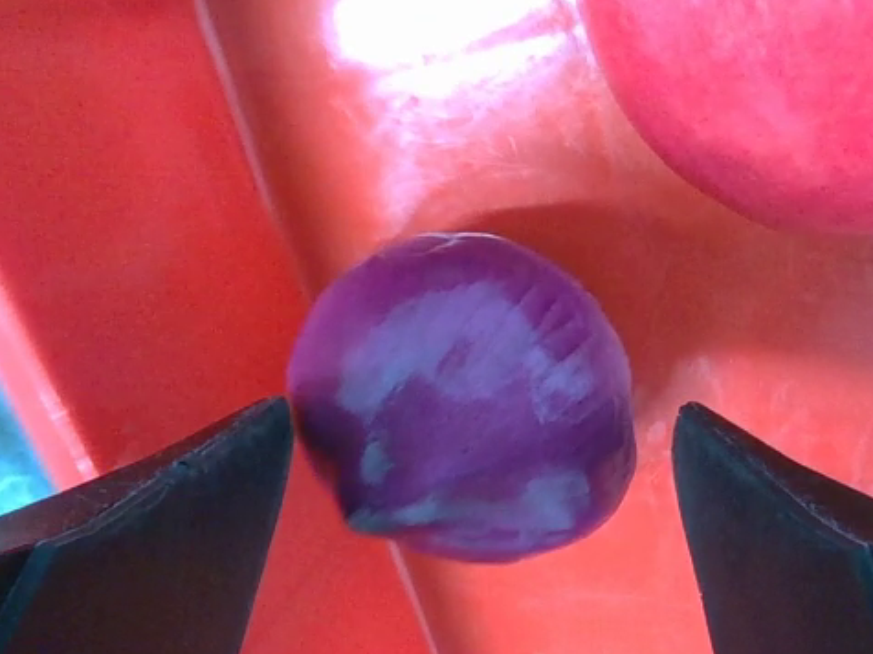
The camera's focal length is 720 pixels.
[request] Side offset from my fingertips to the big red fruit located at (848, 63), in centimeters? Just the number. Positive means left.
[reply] -4.3
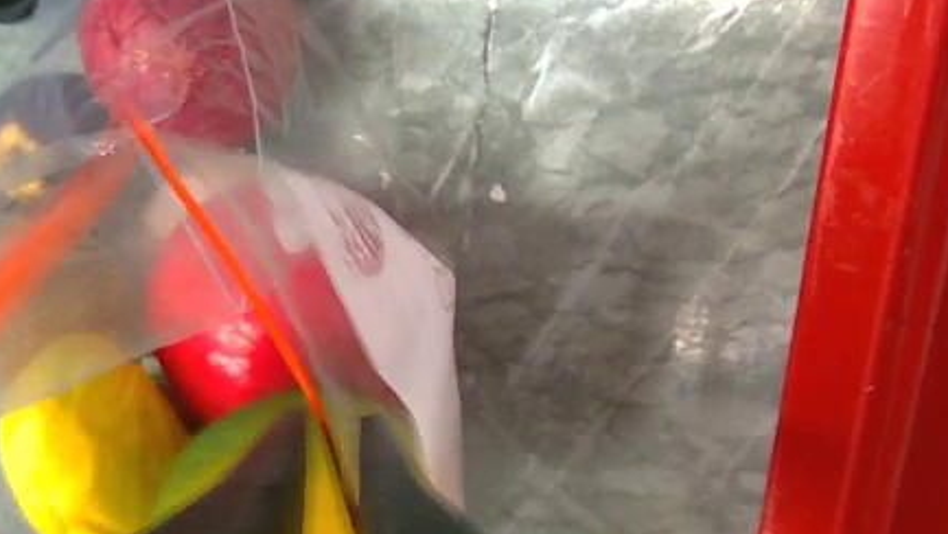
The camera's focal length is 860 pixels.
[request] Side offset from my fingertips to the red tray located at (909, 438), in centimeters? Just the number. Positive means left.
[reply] -13.8
